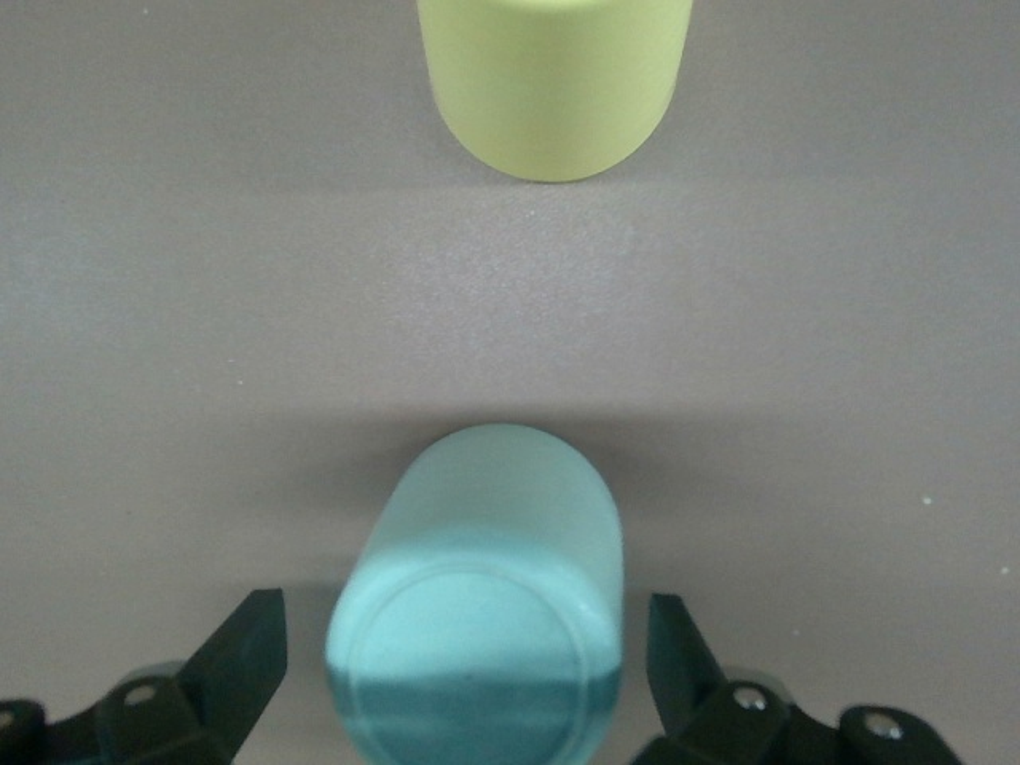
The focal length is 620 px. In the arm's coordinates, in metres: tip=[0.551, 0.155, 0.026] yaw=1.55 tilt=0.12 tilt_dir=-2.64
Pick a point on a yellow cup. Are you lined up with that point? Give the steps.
Yellow cup: pixel (550, 88)
Going straight down, the gripper lands at: (473, 609)
Gap right in the image ≈ 0.021 m
Gap up in the image ≈ 0.126 m
Image right, in the arm's axes = (cos(yaw), sin(yaw)) = (cos(1.55), sin(1.55)) = (0.021, 1.000)
Image up, in the arm's axes = (-sin(yaw), cos(yaw)) = (-1.000, 0.021)
Move = gap right · image right + gap up · image up = 0.021 · (0.021, 1.000) + 0.126 · (-1.000, 0.021) = (-0.126, 0.024) m
New position = tip + move = (0.551, 0.155) + (-0.126, 0.024) = (0.425, 0.179) m
Distance to move = √((-0.126)² + 0.024²) = 0.128 m
Lined up (within 0.02 m)? 0.128 ≥ 0.02, so no
